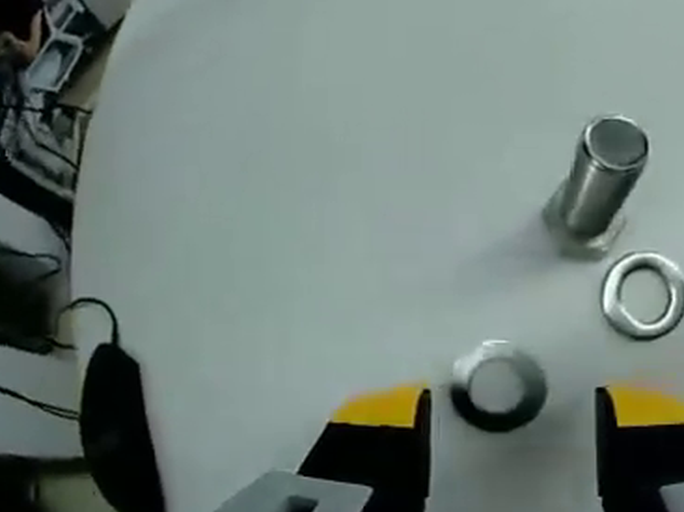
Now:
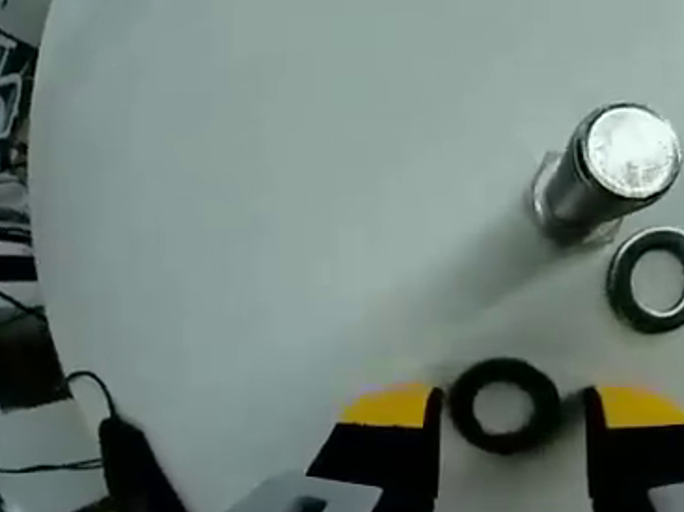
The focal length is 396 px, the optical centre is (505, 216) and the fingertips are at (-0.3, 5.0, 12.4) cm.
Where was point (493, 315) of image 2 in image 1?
[503, 307]
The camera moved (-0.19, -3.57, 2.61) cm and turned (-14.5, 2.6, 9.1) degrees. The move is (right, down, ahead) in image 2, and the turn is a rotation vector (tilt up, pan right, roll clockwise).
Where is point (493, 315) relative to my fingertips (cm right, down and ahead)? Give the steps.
Same point in image 1: (503, 307)
Lens distortion: small
With the camera's turn undone = (503, 307) rotated by (14.5, -2.6, -9.1) degrees = (491, 206)
Shift in y = 206 − 315 = -109 px
Pixels from centre = 206 − 216 = -10 px
Depth = (focal length × move down − pixels from centre × move ahead) ÷ shift = (396 × (-3.57) − (-10) × 2.61) ÷ (-109) = (-1413.72 − (-26.1)) ÷ (-109) = -1387.62 ÷ (-109) = 12.7 cm
Right of the camera = (x − centre x) × depth ÷ focal length = (493 − 505) × 12.7 ÷ 396 = -0.4 cm
Down from the camera = (y − centre y) × depth ÷ focal length = (315 − 216) × 12.7 ÷ 396 = 3.2 cm
Offset = (right, down, depth) − fingertips = (-0.4, 3.2, 12.7) − (-0.3, 5.0, 12.4) = (-0.1, -1.8, 0.3) cm
Between the fingers? no
